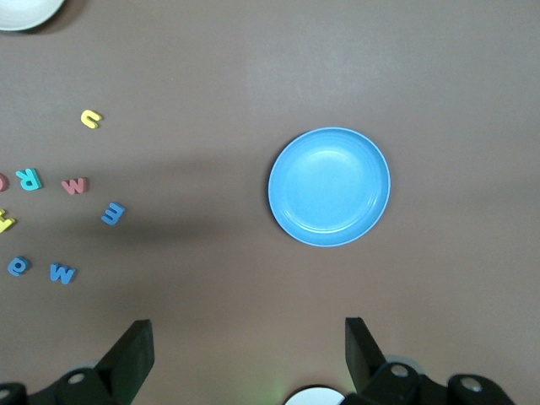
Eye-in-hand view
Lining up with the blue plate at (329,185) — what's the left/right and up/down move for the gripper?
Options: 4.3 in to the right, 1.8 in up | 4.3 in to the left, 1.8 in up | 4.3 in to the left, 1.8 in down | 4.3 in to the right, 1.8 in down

4.3 in to the right, 1.8 in up

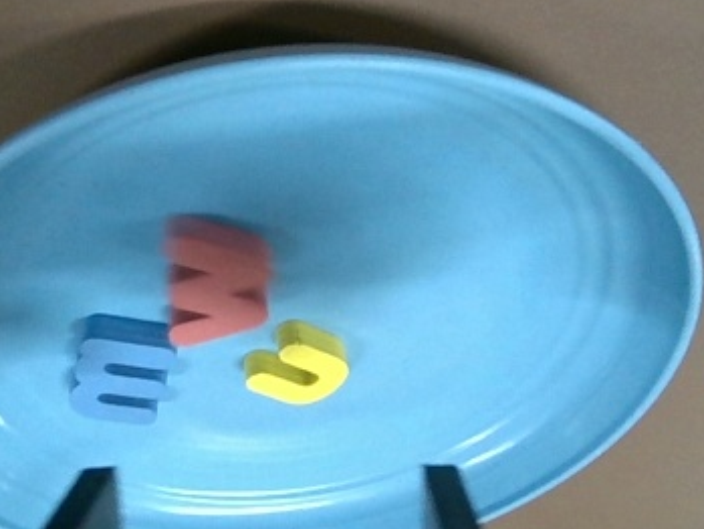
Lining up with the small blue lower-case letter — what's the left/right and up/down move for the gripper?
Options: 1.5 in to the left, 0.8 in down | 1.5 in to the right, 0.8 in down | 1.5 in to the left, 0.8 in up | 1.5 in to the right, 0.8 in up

1.5 in to the left, 0.8 in up

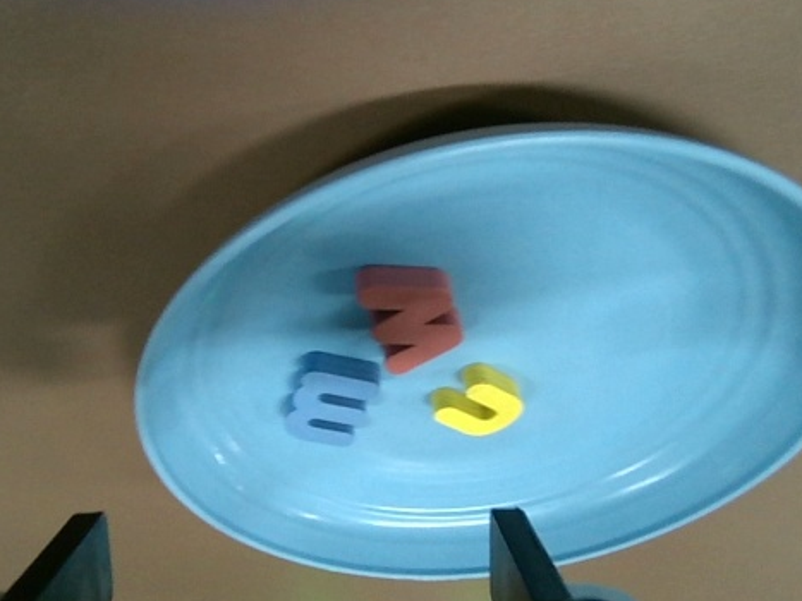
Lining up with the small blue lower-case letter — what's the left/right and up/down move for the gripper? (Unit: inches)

0.3 in to the right, 0.7 in up

